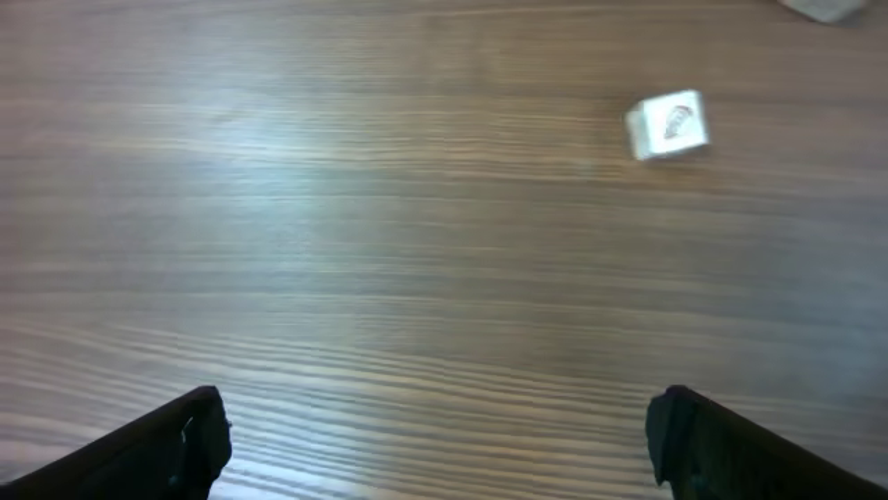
Seen from the gripper's frame, the fingertips reach the cube seen at (663, 120) by moving thirteen centimetres right, three centimetres up and nineteen centimetres forward.
